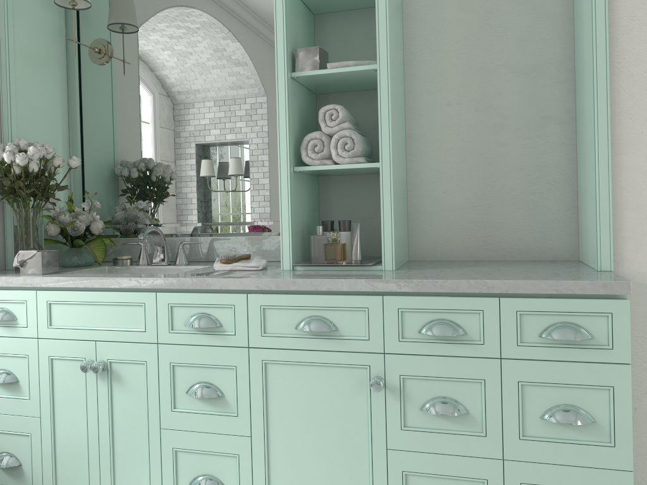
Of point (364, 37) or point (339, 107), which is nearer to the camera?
point (339, 107)

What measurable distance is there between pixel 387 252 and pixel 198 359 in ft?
2.88

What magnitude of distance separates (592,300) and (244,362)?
128 centimetres

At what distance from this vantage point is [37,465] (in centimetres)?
248

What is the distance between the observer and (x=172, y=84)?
3064 mm

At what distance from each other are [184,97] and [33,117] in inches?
31.5

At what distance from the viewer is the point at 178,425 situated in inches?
89.7

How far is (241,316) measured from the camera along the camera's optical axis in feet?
7.20

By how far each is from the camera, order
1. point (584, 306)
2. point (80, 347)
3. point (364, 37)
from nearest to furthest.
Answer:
point (584, 306)
point (80, 347)
point (364, 37)

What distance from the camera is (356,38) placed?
2783mm

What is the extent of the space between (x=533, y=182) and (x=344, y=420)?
1362mm

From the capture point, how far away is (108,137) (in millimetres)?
3182

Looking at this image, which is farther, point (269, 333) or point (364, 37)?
point (364, 37)

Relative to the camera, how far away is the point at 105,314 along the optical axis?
7.78 feet

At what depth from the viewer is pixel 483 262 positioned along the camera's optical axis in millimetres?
2568

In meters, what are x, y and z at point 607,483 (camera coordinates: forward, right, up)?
(1.85, 0.94, -0.87)

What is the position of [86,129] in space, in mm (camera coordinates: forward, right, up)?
(3222, -1362, 513)

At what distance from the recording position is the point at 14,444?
2.52 meters

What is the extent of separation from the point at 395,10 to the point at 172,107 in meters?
1.32

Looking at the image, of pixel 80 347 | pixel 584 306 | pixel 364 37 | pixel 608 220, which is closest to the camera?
pixel 584 306

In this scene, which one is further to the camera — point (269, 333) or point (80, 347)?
point (80, 347)

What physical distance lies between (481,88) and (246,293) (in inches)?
56.8

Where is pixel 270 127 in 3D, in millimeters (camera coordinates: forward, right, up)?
(2913, -275, 478)
